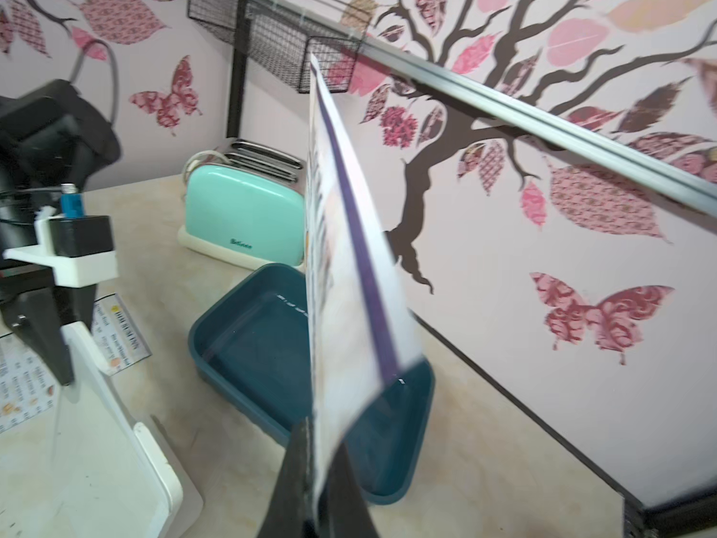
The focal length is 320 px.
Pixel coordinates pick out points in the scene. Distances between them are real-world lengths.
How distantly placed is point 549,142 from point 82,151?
615 mm

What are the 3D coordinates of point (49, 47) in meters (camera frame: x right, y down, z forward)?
(-0.583, -0.389, 0.520)

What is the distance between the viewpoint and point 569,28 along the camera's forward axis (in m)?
0.475

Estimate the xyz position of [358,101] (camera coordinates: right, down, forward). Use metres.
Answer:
(-0.005, -0.341, 0.695)

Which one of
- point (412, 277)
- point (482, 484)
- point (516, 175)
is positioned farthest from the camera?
point (412, 277)

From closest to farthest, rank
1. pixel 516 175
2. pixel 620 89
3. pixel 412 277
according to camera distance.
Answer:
pixel 620 89
pixel 516 175
pixel 412 277

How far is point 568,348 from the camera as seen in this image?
626 mm

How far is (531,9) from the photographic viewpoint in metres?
0.488

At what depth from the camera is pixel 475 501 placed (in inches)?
20.16

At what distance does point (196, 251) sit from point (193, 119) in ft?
1.394

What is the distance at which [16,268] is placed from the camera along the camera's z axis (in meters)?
0.224

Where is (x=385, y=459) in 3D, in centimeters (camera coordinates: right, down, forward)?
(3.4, 26.0, 49.2)

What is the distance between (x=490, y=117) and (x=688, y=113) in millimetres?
230

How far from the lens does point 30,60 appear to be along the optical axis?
20.02 inches

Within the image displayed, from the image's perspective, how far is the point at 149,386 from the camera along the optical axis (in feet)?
1.434

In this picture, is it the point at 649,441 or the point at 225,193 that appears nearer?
the point at 225,193

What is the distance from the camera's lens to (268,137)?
881mm

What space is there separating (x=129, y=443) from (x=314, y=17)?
2.474 feet

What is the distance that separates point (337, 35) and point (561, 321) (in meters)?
0.656

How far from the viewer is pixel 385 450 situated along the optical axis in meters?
0.504

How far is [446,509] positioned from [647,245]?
0.456 meters

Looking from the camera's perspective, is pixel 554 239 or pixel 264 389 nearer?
pixel 264 389

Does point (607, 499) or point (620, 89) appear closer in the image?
point (620, 89)
